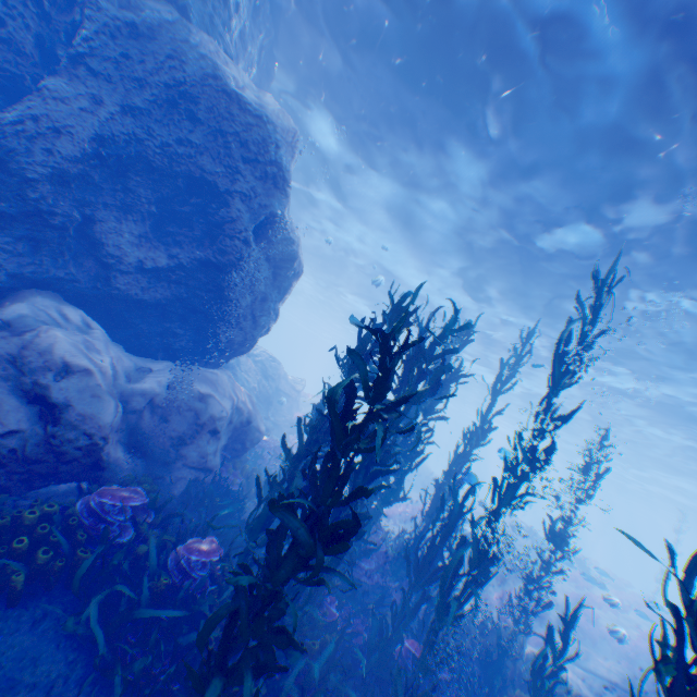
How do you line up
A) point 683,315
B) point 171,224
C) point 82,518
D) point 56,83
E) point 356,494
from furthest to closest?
point 683,315 → point 171,224 → point 56,83 → point 82,518 → point 356,494

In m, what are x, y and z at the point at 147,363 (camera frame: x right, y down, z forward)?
(-4.93, 0.36, 8.55)

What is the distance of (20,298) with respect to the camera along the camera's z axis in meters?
6.68

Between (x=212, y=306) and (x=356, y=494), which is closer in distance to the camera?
(x=356, y=494)

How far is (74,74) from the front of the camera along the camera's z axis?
22.2ft

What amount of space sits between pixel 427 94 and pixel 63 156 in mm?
8752

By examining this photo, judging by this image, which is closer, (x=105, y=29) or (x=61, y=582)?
(x=61, y=582)

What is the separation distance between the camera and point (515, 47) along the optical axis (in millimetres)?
7434

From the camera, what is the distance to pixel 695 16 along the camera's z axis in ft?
18.7

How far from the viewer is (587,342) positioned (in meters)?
5.80

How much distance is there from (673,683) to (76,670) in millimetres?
6233

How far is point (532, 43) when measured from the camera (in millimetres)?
7207

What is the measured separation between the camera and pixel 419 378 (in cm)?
662

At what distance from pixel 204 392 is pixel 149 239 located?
3.90 metres

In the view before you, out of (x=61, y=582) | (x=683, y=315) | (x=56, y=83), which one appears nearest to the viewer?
(x=61, y=582)

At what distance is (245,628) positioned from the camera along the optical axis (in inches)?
133

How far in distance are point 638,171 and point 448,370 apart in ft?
24.5

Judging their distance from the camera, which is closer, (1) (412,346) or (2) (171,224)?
(1) (412,346)

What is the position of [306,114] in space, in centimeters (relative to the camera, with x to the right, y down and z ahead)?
(-157, -872, 1301)

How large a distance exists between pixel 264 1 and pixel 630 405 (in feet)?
86.8

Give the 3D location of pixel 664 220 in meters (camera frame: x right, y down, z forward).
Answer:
(8.35, -3.38, 9.20)

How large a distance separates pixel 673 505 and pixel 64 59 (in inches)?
2431

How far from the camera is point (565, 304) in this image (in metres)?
15.2
